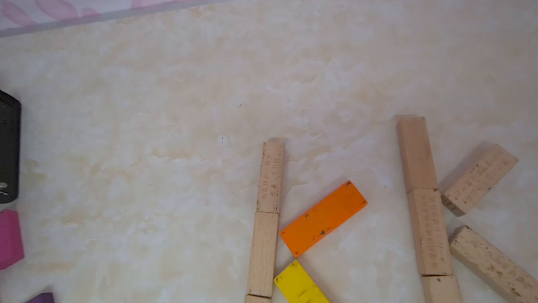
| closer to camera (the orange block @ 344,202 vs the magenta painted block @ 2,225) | the orange block |
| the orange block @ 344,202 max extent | 8.9 centimetres |
